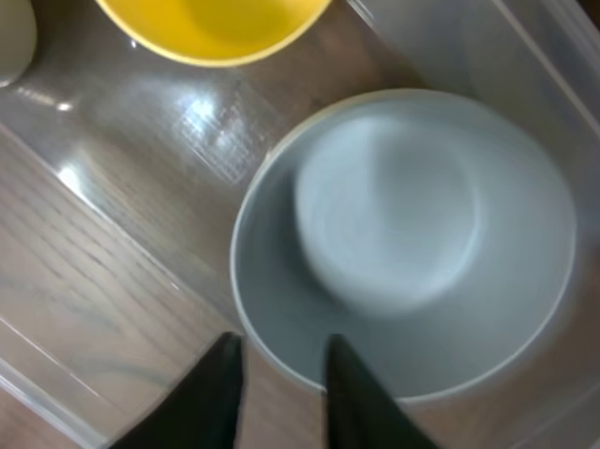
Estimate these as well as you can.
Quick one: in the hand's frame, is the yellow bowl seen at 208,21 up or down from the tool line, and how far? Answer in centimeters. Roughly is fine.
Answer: 7 cm up.
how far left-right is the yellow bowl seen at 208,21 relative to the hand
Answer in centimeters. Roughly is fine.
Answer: 3 cm left.
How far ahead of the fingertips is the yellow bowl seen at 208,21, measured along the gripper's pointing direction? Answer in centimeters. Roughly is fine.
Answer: About 13 cm.
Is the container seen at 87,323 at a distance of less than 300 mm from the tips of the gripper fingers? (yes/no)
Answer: Yes.
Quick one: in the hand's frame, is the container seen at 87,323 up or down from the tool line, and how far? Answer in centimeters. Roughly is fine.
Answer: 8 cm down.
